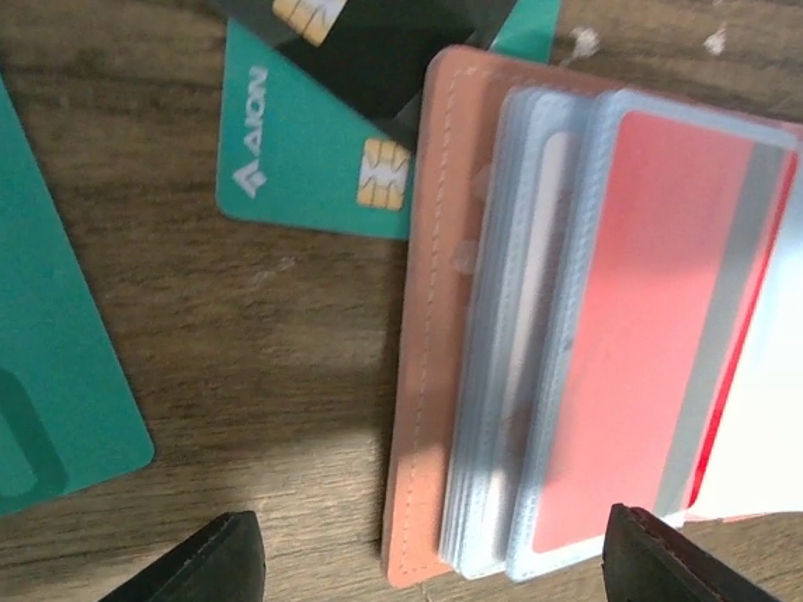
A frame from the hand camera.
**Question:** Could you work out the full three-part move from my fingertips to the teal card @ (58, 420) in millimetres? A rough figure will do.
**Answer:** For the tool tip to get to the teal card @ (58, 420), move it 59 millimetres left, 24 millimetres up and 1 millimetre forward.

